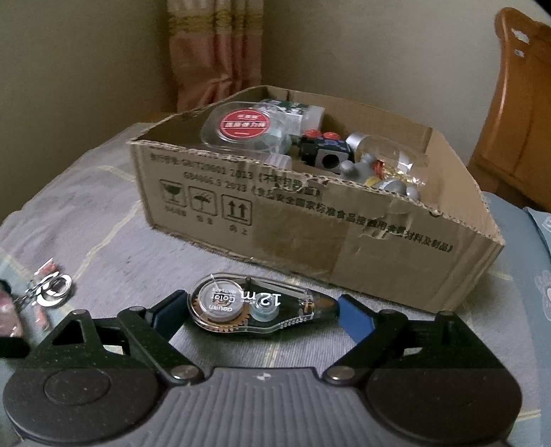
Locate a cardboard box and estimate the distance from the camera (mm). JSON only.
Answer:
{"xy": [308, 232], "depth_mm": 150}

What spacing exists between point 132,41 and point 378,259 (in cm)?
67.2

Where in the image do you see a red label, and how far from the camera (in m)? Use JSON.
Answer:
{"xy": [242, 124], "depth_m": 0.218}

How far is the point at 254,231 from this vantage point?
0.164 m

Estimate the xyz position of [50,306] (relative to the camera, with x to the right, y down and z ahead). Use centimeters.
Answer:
(-15.8, 5.7, 12.9)

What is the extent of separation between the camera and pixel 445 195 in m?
0.220

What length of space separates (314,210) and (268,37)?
86.1 centimetres

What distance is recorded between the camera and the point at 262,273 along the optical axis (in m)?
0.180

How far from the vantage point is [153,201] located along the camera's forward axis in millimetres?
181

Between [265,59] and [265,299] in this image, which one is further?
[265,59]

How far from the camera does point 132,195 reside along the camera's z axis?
0.747ft

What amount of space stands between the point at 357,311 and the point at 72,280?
0.191 m

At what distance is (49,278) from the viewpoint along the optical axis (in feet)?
0.473

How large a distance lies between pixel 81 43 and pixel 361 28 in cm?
75.3

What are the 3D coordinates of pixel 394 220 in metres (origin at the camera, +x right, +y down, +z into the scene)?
(0.061, -0.002, 0.127)

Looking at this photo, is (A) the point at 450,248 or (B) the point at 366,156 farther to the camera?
(B) the point at 366,156

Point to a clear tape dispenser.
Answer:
[258, 309]

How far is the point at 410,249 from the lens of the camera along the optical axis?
5.24 inches

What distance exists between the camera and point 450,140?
71.8 cm
